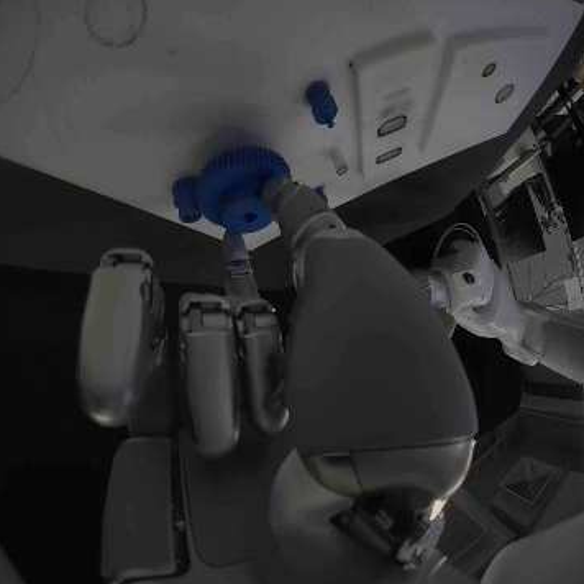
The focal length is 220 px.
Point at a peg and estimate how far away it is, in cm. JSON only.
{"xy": [322, 102], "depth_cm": 10.5}
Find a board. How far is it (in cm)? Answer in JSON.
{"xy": [232, 28], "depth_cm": 6.7}
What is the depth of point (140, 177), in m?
0.117
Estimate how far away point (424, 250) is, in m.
1.142
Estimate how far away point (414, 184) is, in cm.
28.0
